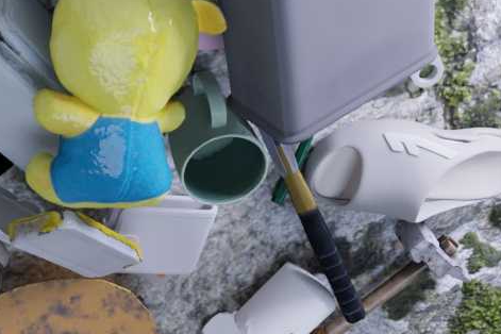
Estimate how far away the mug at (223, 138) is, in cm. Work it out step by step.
Endpoints: (178, 94), (251, 193)
Actual size ≈ 11.7 cm
Size in the image = √((251 − 178)² + (193 − 94)²) = 123 px
Focal length ≈ 980 px
Depth = focal length × actual size ÷ size in the image = 980 × 11.7 ÷ 123 = 93.2 cm
